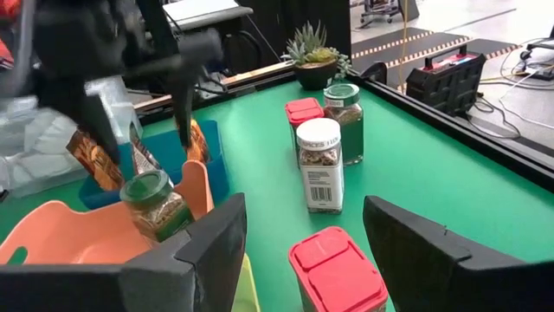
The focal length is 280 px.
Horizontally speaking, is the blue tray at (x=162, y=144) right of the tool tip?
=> Nope
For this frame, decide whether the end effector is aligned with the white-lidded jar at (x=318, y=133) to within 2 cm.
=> Nope
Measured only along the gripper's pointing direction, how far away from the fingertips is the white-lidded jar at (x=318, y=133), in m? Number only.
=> 0.179
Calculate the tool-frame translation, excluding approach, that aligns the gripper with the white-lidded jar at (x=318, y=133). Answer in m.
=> right: 0.027, down: 0.021
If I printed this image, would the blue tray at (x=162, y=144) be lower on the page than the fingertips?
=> Nope
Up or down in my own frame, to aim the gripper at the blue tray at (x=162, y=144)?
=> down
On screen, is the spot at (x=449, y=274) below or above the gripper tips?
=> Below
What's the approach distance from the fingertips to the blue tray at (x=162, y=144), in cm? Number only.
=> 33.5
